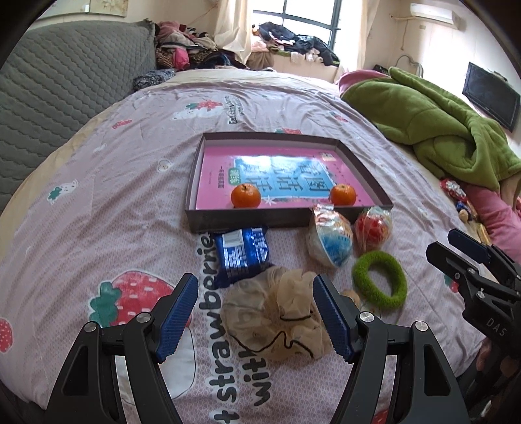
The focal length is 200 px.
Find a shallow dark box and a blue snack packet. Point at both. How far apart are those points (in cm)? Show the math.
Shallow dark box: pixel (247, 220), depth ≈ 23.9 cm
Blue snack packet: pixel (243, 256), depth ≈ 19.7 cm
Offset in the image plane ≈ 3.6 cm
Depth offset = 23.9 - 19.7 = 4.2 cm
Distance = √(offset in the image plane² + depth offset²) = √(3.6² + 4.2²) = 5.5 cm
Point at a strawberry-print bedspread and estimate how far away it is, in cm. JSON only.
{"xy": [98, 183], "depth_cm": 27.4}
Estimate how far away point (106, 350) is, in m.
0.054
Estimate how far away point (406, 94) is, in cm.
47.7
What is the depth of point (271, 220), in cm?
24.2
